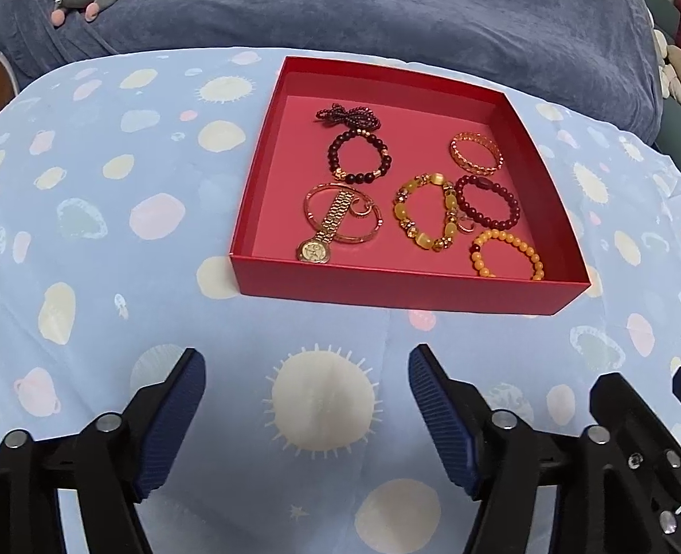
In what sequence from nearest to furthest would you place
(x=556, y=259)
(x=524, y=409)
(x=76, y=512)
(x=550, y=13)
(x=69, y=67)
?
(x=76, y=512)
(x=524, y=409)
(x=556, y=259)
(x=69, y=67)
(x=550, y=13)

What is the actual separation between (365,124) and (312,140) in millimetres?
56

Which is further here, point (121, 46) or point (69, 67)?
point (121, 46)

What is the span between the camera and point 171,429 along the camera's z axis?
0.078 metres

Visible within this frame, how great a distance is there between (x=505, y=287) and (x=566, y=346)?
9.4 centimetres

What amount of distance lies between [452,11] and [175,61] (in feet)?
2.457

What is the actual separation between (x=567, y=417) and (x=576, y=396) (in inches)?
0.75

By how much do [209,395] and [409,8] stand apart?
3.019 ft

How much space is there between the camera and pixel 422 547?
0.520ft

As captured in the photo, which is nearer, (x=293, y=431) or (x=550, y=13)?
(x=293, y=431)

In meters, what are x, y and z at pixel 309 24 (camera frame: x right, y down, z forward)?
(-0.059, -0.594, 0.677)

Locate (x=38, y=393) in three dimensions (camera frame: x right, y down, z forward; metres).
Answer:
(-0.199, 0.084, 0.162)

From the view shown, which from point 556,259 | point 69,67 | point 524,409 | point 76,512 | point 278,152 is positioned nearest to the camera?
point 76,512

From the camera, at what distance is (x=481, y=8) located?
77.1 cm

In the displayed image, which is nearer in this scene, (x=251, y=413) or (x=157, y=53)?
(x=251, y=413)

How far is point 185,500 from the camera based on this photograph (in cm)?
15.6

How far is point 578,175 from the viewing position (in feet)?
1.135

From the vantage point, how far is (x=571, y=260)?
225mm

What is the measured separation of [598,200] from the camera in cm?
33.1

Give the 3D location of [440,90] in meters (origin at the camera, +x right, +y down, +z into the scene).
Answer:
(0.111, -0.194, 0.326)

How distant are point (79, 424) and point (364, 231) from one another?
9.49 inches

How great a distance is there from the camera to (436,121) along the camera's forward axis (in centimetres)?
34.6

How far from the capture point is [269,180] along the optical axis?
275 millimetres
